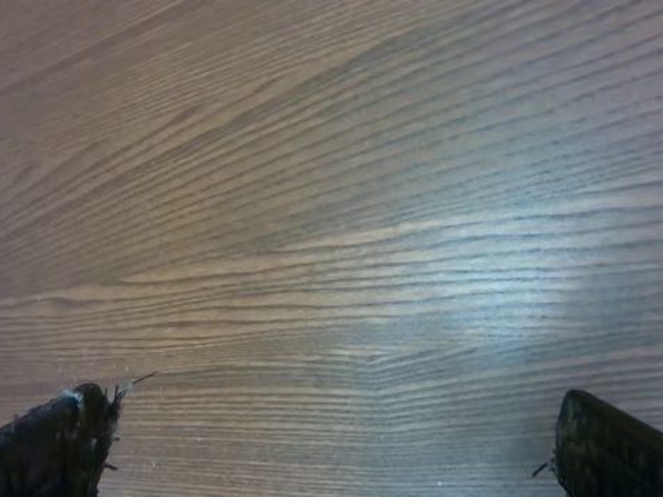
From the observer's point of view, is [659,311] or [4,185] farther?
[4,185]

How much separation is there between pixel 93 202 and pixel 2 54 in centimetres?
22.3

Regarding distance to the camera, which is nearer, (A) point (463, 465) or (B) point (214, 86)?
(A) point (463, 465)

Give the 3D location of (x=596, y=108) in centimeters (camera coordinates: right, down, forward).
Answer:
(13.8, -7.3, 22.8)

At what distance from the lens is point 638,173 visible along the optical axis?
21.6cm

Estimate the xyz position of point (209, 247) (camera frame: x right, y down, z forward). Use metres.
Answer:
(-0.085, -0.001, 0.315)

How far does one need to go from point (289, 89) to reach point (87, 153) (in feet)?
0.636

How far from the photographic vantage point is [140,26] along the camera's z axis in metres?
0.376

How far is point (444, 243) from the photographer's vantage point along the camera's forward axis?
251 mm

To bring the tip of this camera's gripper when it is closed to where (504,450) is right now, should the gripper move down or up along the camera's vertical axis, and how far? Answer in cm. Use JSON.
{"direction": "down", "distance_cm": 6.8}

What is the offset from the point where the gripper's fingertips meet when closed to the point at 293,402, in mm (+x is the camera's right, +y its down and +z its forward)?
(-25, 60, 179)

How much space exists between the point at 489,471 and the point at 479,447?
0.012 meters

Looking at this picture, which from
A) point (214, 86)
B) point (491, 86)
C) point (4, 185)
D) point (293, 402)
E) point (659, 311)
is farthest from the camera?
point (4, 185)

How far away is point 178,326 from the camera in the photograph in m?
0.317

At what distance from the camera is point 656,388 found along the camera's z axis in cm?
20.2

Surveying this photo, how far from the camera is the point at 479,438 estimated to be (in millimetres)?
230

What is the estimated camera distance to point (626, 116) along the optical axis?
22.2 centimetres

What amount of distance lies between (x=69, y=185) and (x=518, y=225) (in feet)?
1.170

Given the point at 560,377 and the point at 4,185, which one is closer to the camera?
the point at 560,377

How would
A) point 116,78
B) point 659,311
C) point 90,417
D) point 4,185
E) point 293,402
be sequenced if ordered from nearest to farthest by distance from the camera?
point 90,417
point 659,311
point 293,402
point 116,78
point 4,185

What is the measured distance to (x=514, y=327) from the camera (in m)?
0.230

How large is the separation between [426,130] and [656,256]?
135 millimetres

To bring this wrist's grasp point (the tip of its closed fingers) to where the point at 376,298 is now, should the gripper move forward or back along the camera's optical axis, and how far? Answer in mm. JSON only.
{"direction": "forward", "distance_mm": 167}

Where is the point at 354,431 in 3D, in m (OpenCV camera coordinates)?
(0.013, 0.105, 0.257)

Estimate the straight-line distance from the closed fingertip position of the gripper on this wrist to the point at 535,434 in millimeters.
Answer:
170

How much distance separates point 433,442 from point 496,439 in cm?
3.3

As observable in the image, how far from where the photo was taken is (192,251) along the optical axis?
1.051 feet
